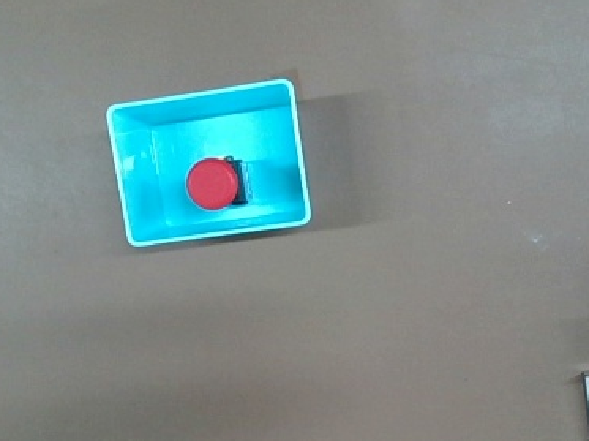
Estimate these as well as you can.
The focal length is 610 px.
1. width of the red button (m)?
About 0.040 meters.
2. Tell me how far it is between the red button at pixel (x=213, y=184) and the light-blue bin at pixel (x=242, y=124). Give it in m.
About 0.092 meters.
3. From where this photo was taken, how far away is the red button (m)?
About 0.462 meters.
